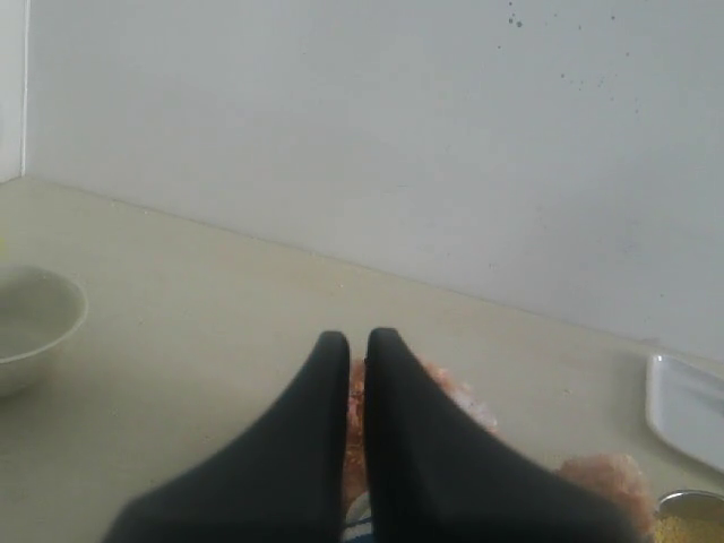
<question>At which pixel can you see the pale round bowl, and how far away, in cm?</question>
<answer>column 33, row 326, 45.0 cm</answer>
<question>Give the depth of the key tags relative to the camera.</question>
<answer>I'd need a view that shows the key tags, and this one doesn't.</answer>
